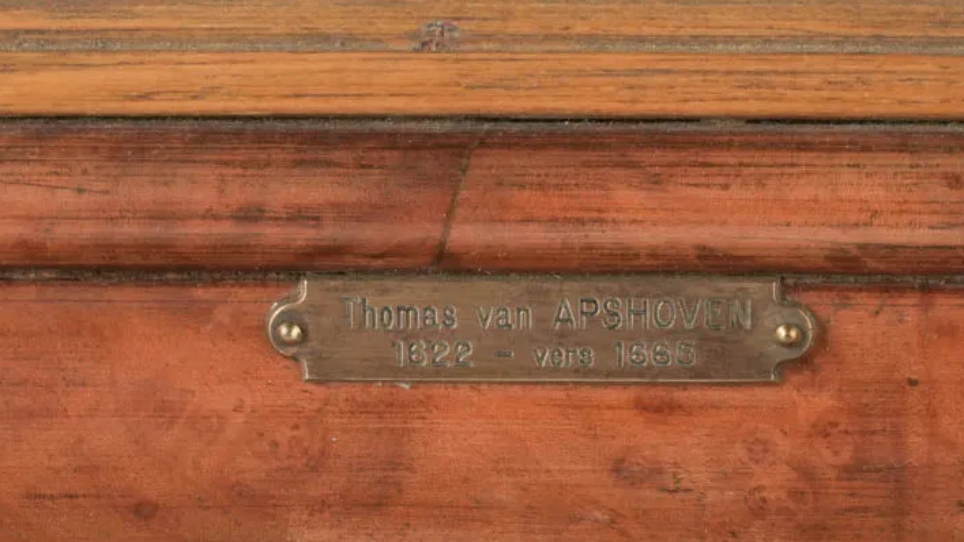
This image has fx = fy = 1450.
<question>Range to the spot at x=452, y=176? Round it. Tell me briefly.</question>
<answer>It's roughly 0.19 meters from the lens.</answer>
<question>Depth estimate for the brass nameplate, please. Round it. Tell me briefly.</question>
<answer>0.20 meters or so.</answer>
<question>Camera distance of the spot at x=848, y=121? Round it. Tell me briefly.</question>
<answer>Maybe 0.19 meters.</answer>
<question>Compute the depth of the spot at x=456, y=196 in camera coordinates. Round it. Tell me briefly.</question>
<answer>Depth: 0.19 meters.</answer>
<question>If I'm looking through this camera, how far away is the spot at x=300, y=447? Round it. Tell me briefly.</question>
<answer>0.20 meters from the camera.</answer>
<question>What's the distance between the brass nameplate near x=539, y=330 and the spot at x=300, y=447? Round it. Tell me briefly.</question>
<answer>Just about 0.04 meters.</answer>
